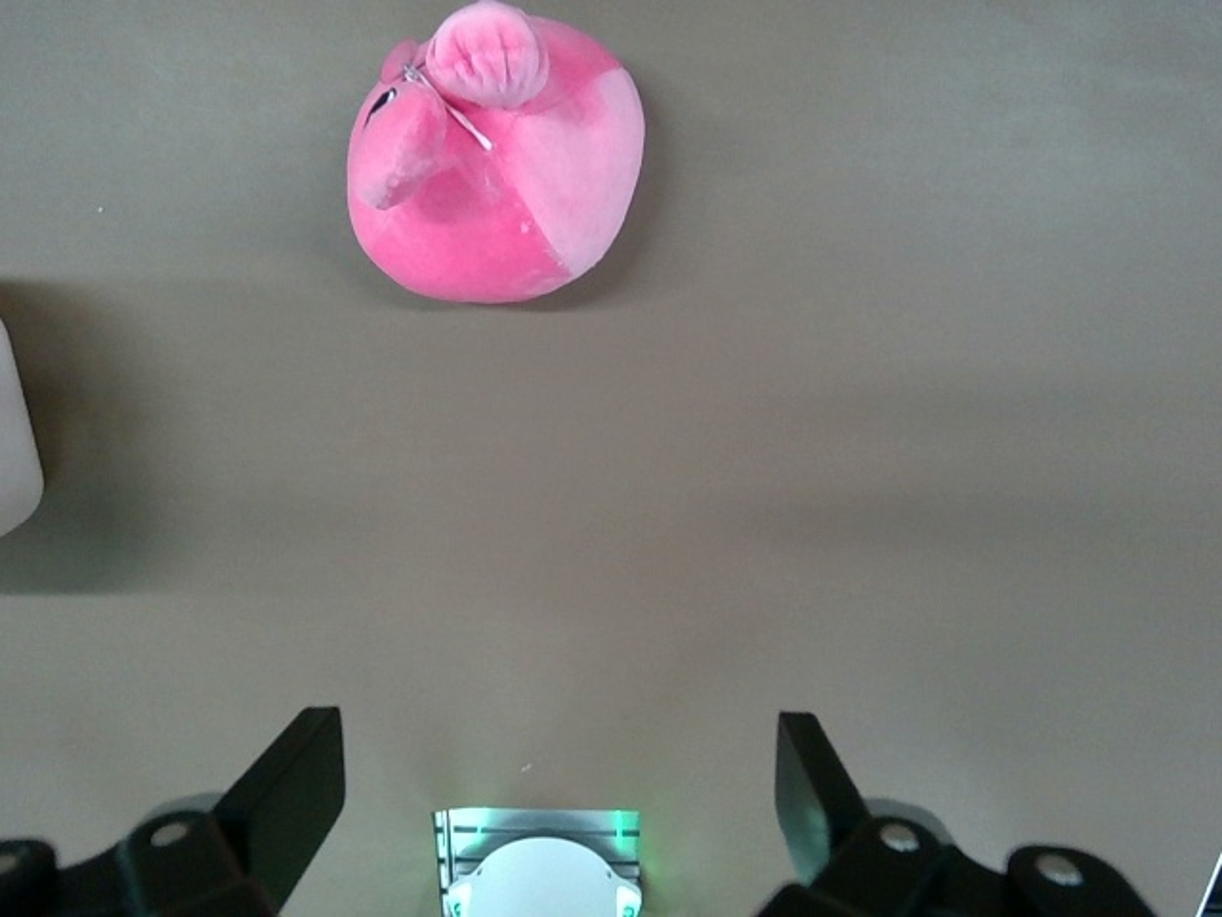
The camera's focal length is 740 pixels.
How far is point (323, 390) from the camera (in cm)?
56.1
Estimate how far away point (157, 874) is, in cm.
9.8
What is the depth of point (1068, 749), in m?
0.675
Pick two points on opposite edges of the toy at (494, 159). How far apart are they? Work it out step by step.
True size: about 15.8 cm
Endpoints: (360, 112), (627, 206)
Size in pixels = sqrt((627 - 360)^2 + (206 - 112)^2) = 283 px
